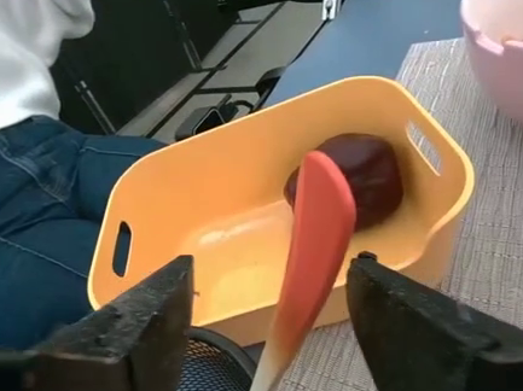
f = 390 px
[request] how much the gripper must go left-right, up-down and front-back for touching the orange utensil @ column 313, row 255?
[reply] Right 0.5cm, up 2.0cm, back 2.9cm.
